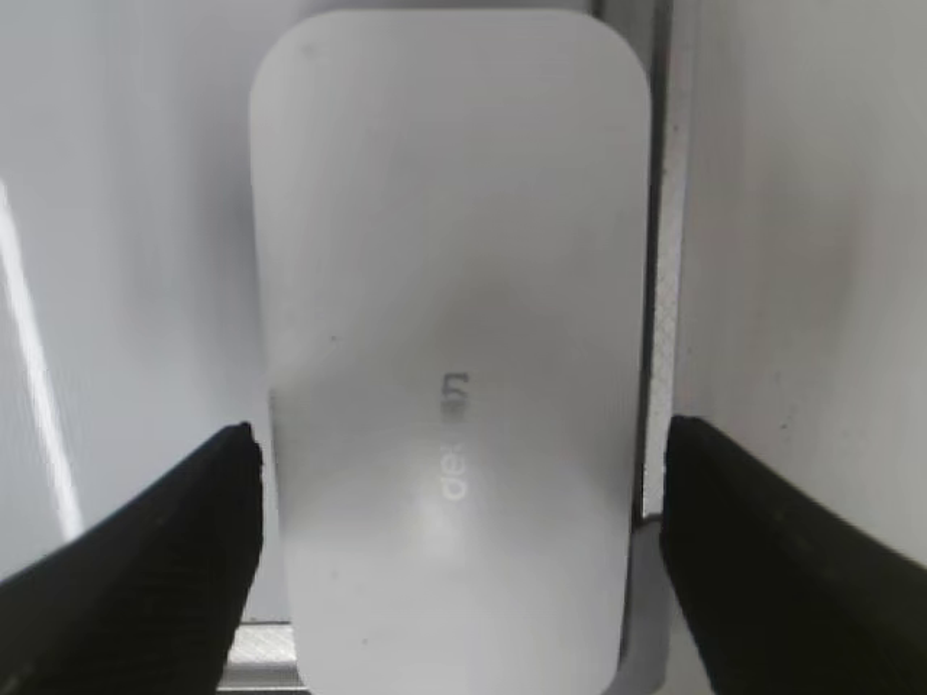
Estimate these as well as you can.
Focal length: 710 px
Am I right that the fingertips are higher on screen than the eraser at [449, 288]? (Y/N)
N
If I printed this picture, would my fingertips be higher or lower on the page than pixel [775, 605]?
higher
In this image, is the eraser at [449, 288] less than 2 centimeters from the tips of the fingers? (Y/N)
N
